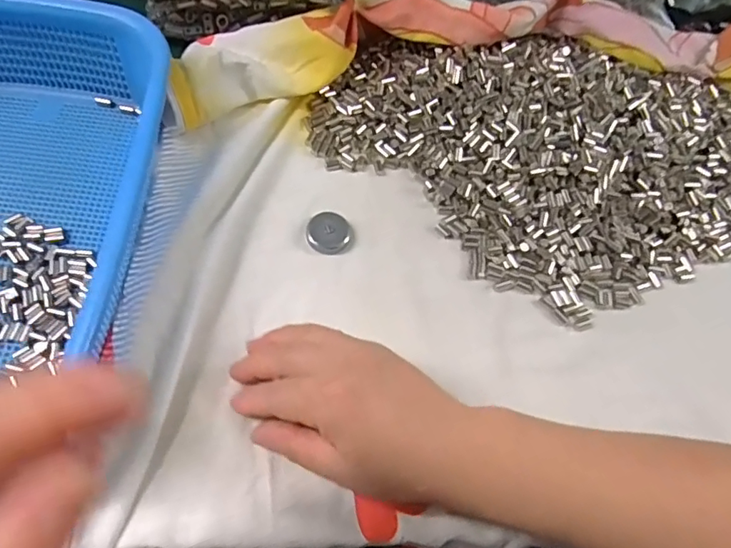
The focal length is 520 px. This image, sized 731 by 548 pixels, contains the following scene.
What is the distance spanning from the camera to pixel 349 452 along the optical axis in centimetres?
25.5

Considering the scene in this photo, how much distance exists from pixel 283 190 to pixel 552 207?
0.622 ft

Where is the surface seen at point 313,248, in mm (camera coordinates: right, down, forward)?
(-36, -17, 356)

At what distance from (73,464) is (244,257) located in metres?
0.23

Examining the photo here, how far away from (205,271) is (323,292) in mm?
77

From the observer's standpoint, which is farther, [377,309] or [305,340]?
[377,309]

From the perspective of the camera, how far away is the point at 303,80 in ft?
1.28

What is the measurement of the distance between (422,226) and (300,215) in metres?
0.09

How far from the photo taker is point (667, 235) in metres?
0.39

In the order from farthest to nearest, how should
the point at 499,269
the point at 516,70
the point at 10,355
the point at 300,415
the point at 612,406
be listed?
the point at 516,70 > the point at 499,269 > the point at 612,406 > the point at 10,355 > the point at 300,415

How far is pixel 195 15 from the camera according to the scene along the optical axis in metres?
0.41

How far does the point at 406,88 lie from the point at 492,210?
11.8 centimetres

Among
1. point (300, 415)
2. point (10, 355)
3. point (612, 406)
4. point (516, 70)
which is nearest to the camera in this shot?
point (300, 415)

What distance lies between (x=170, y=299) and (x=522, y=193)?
9.84 inches

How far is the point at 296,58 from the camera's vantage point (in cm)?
38.4

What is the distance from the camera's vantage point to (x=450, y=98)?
0.40 meters

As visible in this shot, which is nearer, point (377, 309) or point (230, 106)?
point (377, 309)

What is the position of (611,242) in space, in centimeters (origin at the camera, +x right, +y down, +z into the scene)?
(17.0, -2.2, 37.9)

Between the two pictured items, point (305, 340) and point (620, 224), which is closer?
point (305, 340)

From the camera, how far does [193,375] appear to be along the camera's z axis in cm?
30.3

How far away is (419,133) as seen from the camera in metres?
0.40

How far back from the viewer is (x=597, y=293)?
0.36 metres

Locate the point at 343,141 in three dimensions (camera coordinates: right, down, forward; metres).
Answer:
(-0.018, -0.100, 0.394)
